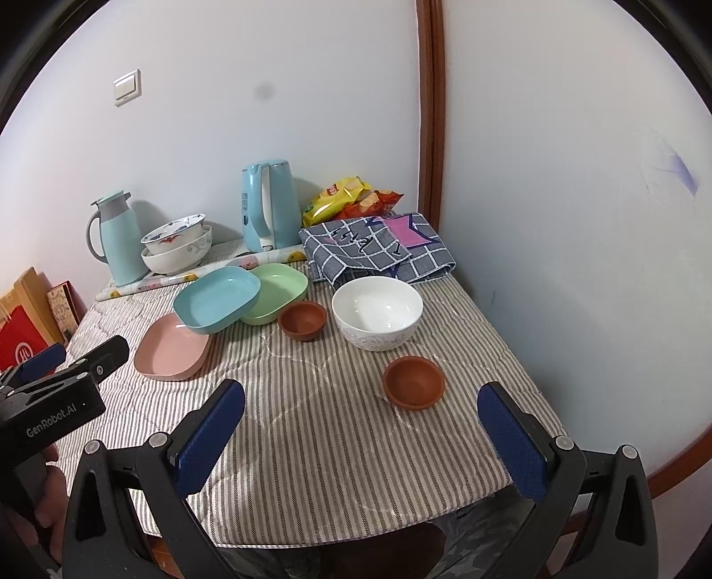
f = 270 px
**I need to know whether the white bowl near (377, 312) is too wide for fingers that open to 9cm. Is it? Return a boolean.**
True

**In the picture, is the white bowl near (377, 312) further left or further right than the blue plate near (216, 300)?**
Right

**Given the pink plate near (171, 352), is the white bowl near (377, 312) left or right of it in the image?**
Right

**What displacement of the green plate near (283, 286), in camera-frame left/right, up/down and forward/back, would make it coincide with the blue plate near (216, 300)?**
Left: 9.7cm, then down: 2.7cm, then back: 8.5cm

